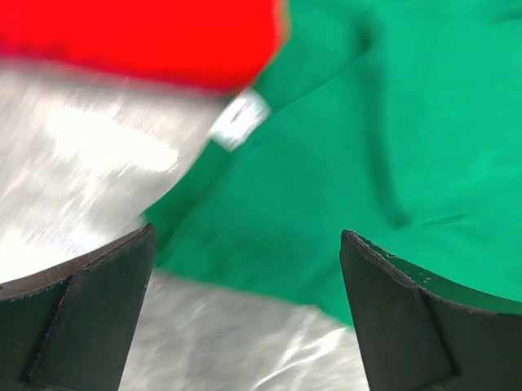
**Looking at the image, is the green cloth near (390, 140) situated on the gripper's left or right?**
Going by the photo, right.

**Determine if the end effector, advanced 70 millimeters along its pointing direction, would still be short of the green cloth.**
Yes

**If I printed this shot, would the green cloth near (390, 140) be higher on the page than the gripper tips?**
Yes.

